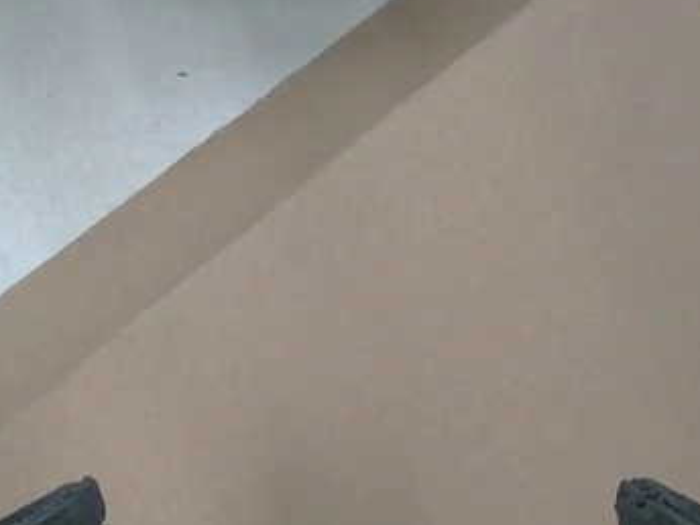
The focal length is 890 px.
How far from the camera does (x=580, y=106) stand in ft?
0.826

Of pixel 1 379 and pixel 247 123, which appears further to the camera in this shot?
pixel 247 123

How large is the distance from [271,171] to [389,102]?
50 mm

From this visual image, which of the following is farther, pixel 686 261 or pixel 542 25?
pixel 542 25

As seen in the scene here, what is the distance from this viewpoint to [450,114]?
25.2 cm

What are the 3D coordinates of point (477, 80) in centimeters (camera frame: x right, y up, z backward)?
(3.6, 5.2, -25.5)

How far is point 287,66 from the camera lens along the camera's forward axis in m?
0.328

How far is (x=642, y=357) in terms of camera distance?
0.229 metres

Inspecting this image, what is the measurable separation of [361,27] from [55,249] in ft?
0.447

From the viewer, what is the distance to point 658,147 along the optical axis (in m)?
0.248

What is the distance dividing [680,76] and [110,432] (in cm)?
18.6

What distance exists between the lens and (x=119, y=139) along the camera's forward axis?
1.052 feet

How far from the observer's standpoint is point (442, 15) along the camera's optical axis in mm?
333

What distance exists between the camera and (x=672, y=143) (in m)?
0.248

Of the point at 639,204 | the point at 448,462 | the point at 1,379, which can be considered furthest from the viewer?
the point at 1,379

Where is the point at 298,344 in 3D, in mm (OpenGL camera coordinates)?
(-13, -22, -232)

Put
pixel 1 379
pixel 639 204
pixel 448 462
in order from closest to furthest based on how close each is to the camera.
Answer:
pixel 448 462 < pixel 639 204 < pixel 1 379

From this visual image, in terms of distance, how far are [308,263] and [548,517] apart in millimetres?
91

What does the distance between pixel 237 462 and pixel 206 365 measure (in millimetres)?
27

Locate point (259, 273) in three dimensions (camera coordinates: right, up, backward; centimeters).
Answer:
(-2.4, -0.3, -23.9)

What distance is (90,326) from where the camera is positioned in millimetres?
299

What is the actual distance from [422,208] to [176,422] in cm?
8.7

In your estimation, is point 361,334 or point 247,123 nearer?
point 361,334
